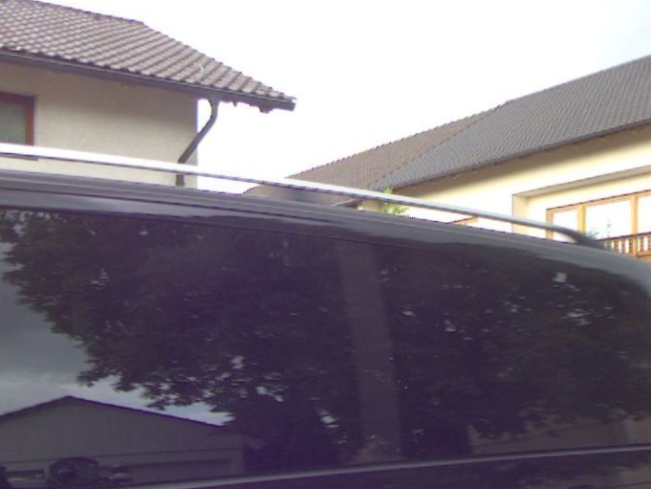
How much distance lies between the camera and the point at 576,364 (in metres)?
2.74

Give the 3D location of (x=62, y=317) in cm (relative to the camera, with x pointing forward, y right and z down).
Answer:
(235, -67, 18)

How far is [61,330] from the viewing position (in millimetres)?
2354

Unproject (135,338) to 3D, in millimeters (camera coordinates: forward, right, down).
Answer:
(2381, -494, 231)

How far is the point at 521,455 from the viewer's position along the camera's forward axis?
2449 millimetres

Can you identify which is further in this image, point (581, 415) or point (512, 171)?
point (512, 171)

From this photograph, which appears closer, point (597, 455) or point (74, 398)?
point (74, 398)

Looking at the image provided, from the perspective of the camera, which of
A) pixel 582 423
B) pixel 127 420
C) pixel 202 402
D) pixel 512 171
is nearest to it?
pixel 202 402

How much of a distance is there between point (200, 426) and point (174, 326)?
226 mm

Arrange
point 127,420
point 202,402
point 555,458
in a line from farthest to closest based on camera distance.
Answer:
point 555,458, point 127,420, point 202,402

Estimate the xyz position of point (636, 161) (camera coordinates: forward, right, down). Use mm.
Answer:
(22629, 7045, -1743)

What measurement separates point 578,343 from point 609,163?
21.3m

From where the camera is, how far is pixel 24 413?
2.15 metres

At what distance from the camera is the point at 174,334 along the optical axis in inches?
81.2

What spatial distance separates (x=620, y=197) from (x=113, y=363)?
23036 millimetres

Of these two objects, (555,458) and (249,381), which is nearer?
(249,381)

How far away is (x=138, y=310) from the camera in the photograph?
226 centimetres

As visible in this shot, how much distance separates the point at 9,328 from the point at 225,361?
1.19 metres

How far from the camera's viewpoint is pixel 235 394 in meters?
2.04

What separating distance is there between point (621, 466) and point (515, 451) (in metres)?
0.38

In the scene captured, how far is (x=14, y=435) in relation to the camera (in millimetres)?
2066

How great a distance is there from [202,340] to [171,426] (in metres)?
0.19

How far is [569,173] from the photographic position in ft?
78.6
